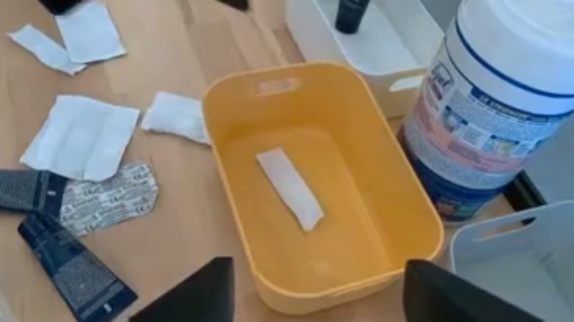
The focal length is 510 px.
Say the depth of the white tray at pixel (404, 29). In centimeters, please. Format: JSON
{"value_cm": 59.4}
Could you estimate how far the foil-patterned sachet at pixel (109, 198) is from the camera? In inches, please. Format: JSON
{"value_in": 17.2}
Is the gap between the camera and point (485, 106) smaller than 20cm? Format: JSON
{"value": false}
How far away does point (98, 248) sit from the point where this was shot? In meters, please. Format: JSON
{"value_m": 0.412}
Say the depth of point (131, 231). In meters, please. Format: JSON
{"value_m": 0.425}
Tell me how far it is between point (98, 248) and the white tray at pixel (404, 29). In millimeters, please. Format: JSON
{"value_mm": 407}
